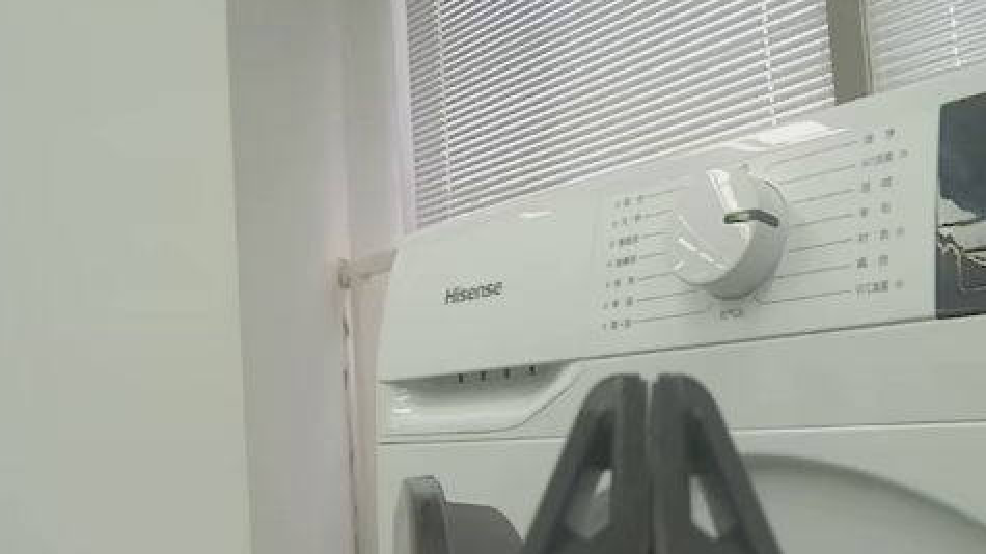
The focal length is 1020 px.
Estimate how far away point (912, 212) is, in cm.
39.5
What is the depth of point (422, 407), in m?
0.648
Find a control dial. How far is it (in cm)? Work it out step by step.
Position in the image: (729, 216)
Edge pixels: (713, 293), (740, 171)
Size in the image = sqrt((740 - 713)**2 + (293 - 171)**2) = 125 px
Physical size ~ 5.5 cm
Distance from the camera = focal length * physical size / size in the image = 1020 * 5.5 / 125 = 44.9 cm
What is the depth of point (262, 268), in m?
1.800
